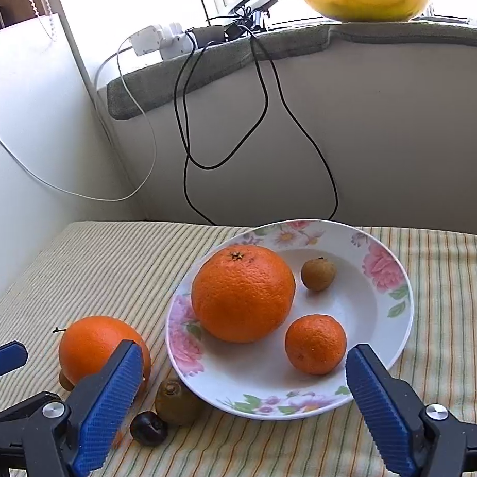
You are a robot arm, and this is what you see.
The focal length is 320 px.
- Destination is the small brown fruit near [318, 274]. Moving the flowered plate near [280, 409] there: closer to the camera or farther from the camera?
= farther
- Which way, up or down in the image, would the small brown fruit near [318, 274] have to slide to end up at the flowered plate near [280, 409]?
= down
- Does the small brown fruit near [318, 274] span less than 4 cm in width?
= yes
- where is the mandarin near [314, 344] relative to the flowered plate near [280, 409] in camera left/right, up/down, forward/back terms? In cm, please. Positive means right and up and forward.
= (+2.1, +3.4, +1.8)
